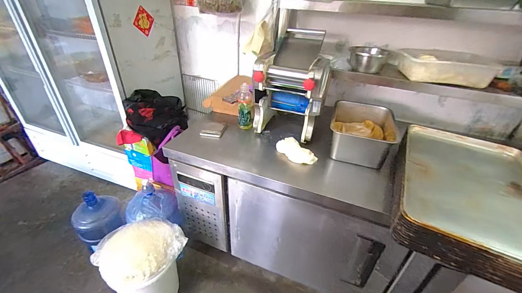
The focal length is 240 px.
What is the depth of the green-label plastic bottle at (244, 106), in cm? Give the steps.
Edges: (244, 82), (245, 129)
True size: about 23.3 cm
Apparent size = sqrt((245 - 244)^2 + (129 - 82)^2) = 47 px
Distance = focal length * true size / apparent size = 240 * 23.3 / 47 = 119.0 cm
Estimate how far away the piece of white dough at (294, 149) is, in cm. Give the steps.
Edges: (280, 140), (312, 164)
True size: about 17.3 cm
Apparent size = sqrt((312 - 280)^2 + (164 - 140)^2) = 40 px
Distance = focal length * true size / apparent size = 240 * 17.3 / 40 = 103.8 cm
